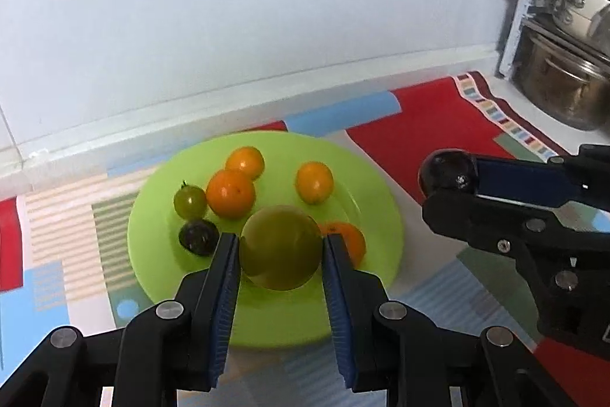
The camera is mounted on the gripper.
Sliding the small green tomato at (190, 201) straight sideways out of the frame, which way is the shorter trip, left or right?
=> left
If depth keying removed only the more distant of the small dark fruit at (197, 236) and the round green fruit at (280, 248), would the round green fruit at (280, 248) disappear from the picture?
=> no
